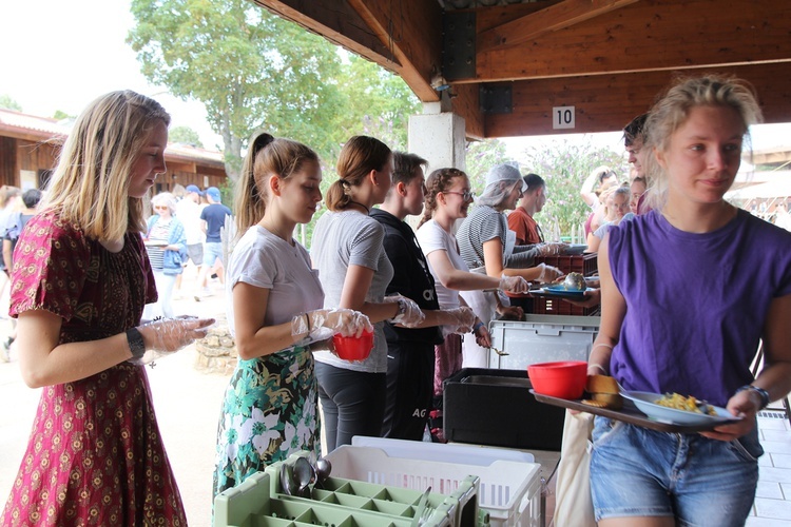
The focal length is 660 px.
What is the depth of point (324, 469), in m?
1.361
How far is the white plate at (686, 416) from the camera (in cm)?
128.7
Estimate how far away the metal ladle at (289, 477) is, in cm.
128.2
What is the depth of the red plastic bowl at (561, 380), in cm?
141.4
